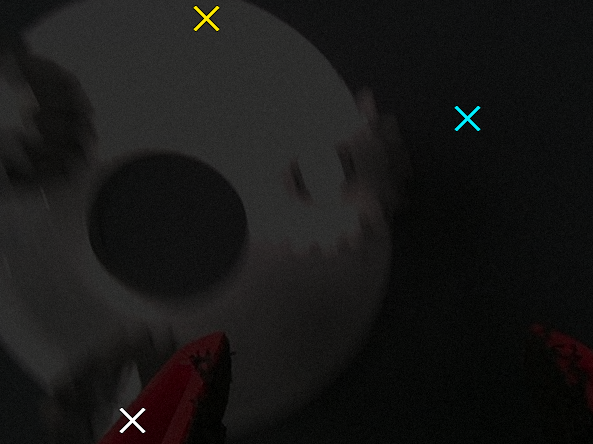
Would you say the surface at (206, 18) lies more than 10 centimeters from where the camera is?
Yes
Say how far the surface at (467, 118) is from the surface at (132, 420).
12.3 centimeters
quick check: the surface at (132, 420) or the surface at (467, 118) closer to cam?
The surface at (132, 420)
